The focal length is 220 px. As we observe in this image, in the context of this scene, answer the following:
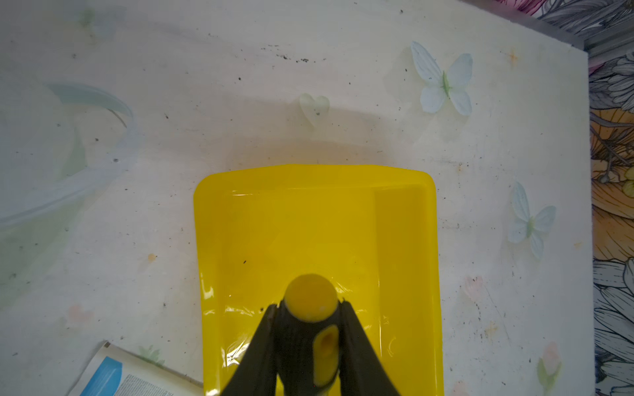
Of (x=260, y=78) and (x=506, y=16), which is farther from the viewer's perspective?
(x=506, y=16)

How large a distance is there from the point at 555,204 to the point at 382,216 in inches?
13.37

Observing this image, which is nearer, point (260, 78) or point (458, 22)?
point (260, 78)

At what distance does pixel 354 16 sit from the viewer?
0.254 m

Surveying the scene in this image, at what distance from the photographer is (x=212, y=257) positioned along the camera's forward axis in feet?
0.429

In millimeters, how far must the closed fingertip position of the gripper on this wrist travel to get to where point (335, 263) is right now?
139

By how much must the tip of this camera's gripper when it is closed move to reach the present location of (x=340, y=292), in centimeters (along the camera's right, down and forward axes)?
(3.2, 4.7, 13.7)

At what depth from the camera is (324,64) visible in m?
0.239

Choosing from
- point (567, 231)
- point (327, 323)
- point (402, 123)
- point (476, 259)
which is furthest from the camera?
point (567, 231)

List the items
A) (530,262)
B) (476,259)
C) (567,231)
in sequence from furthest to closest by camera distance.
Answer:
(567,231) → (530,262) → (476,259)

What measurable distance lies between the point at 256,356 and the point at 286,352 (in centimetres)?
1.2

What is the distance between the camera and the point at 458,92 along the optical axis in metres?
0.299

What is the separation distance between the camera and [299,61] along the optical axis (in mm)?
231

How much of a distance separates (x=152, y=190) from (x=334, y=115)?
0.602 ft

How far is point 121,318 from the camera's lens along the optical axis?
0.176 meters

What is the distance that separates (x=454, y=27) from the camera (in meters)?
0.301

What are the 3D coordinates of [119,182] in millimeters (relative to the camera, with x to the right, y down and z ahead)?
(-154, -6, 179)

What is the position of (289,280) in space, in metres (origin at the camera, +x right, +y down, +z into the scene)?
(-0.021, 0.080, 0.215)

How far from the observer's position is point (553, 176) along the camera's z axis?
35.7 cm

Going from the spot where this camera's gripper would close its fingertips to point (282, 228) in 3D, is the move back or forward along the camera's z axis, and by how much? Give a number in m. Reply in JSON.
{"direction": "forward", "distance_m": 0.119}

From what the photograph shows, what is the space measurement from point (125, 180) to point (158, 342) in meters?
0.127

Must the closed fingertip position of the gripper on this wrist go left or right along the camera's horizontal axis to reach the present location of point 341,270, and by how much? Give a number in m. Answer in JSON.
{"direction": "right", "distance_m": 0.033}

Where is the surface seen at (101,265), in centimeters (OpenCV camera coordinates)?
(-16.3, 5.4, 17.3)

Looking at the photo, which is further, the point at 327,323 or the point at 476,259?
the point at 476,259

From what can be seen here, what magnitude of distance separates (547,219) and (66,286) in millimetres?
585

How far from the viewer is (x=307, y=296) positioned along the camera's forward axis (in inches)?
2.94

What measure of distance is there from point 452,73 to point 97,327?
0.449 metres
